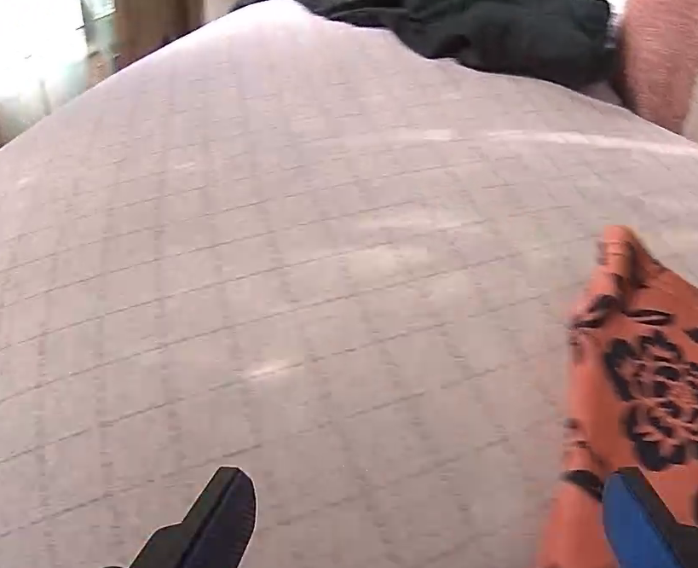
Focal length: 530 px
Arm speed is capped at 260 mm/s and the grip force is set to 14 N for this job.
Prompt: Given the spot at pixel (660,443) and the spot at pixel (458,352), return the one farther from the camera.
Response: The spot at pixel (458,352)

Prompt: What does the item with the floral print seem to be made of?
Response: Fabric

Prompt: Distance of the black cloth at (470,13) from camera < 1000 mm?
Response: Yes

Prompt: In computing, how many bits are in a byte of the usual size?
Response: Eight

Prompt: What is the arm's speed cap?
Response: 260 mm/s

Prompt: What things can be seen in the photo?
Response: A pale bed, dark cloth, orange patterned cloth, gripper fingers

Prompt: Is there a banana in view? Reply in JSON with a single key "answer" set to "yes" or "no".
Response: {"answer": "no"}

